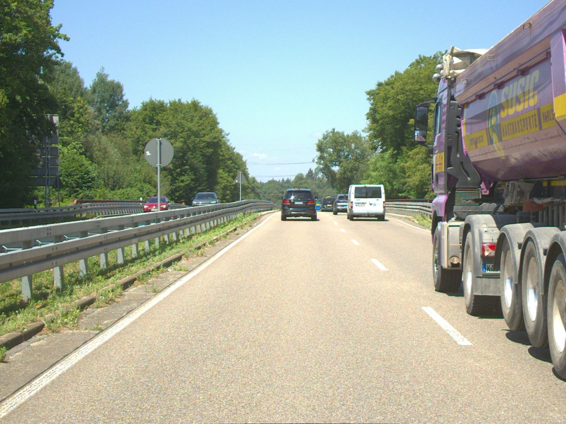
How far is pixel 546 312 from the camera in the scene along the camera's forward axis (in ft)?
35.6

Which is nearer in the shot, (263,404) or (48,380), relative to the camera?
(263,404)

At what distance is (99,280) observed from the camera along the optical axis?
18.9m

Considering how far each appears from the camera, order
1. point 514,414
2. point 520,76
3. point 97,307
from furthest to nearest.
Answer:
1. point 97,307
2. point 520,76
3. point 514,414

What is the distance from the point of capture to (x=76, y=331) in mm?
12953

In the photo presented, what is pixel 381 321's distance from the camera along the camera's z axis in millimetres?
14433

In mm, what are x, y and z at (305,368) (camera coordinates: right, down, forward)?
(198, 1360, 10569)

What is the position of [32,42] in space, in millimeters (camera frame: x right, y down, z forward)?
(-11455, -7728, 55577)

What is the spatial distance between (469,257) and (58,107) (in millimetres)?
57131

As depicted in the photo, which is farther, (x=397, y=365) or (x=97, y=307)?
(x=97, y=307)

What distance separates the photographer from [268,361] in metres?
10.9

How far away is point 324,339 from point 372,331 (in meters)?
0.86

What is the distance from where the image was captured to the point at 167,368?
10.5 m

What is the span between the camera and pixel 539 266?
37.3ft

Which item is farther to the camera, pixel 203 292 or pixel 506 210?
pixel 203 292

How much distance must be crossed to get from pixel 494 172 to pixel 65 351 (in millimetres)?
7448

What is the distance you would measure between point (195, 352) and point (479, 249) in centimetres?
618

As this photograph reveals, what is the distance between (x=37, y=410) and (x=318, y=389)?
7.21 feet

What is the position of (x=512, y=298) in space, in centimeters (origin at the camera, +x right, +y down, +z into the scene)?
(254, 95, 1340)

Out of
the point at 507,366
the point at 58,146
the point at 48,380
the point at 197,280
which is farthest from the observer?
the point at 58,146

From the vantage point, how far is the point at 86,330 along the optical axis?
1304 cm

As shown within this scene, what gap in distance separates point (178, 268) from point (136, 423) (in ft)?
51.7

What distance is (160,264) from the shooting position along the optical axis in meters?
23.3
